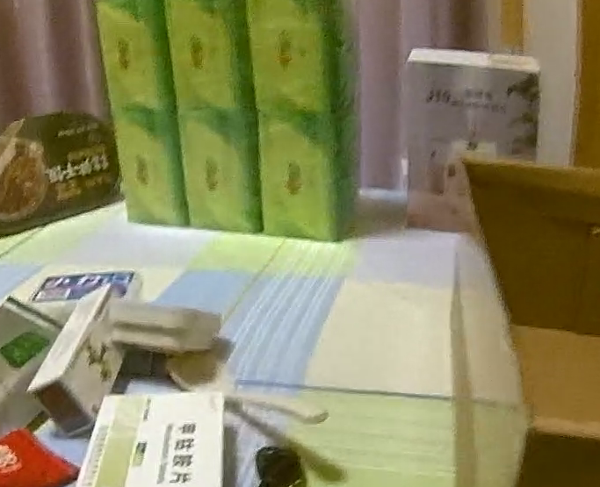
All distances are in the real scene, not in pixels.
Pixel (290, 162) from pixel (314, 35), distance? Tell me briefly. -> Going straight from pixel (290, 162) to pixel (314, 35) covers 12.8 centimeters.
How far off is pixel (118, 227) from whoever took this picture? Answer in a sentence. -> The distance between the camera and pixel (118, 227) comes out to 71.3 centimeters.
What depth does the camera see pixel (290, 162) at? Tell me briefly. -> The distance from the camera to pixel (290, 162) is 63.6 centimeters.
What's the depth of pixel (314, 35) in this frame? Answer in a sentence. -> From the viewpoint of this photo, pixel (314, 35) is 58.2 centimeters away.
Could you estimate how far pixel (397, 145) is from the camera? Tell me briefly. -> The camera depth at pixel (397, 145) is 158.6 centimeters.
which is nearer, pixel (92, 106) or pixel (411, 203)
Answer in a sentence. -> Of pixel (92, 106) and pixel (411, 203), the one in front from the camera's view is pixel (411, 203).
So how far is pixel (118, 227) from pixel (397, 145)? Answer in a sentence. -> Measured in 3D, the distance from pixel (118, 227) to pixel (397, 145) is 100.1 centimeters.
